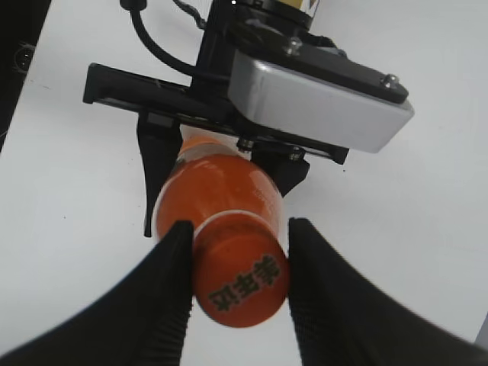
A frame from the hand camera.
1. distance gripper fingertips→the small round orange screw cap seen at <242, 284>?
0.019 metres
